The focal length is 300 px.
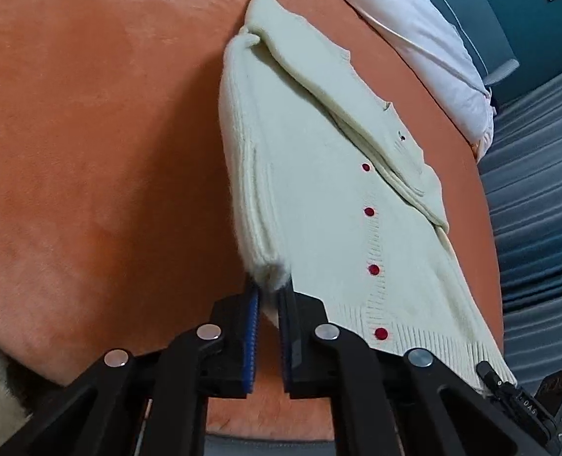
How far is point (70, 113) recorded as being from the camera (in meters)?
0.159

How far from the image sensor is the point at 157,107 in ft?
0.694

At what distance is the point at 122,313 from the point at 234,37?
0.294 m

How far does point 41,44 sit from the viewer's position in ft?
0.476

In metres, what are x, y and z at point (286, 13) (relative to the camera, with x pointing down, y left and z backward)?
(-0.347, -0.013, -0.407)

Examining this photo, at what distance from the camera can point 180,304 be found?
0.187 meters

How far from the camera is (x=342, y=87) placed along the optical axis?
41.3 centimetres

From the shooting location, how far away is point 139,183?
0.187 m

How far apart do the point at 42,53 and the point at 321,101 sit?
0.327m

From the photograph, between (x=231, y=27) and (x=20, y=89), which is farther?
(x=231, y=27)

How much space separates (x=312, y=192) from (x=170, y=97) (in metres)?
0.163

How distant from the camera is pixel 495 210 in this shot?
5.351 ft

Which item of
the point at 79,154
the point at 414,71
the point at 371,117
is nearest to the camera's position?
the point at 79,154

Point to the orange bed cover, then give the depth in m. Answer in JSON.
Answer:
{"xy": [48, 97], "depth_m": 0.148}

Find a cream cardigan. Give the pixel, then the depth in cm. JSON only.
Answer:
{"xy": [319, 180], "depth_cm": 31.8}

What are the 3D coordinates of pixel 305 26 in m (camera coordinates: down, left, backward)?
(-0.332, -0.045, -0.426)

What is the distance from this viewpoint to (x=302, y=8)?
485mm

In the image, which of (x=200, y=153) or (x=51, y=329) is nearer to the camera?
(x=51, y=329)

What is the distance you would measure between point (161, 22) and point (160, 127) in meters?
0.134
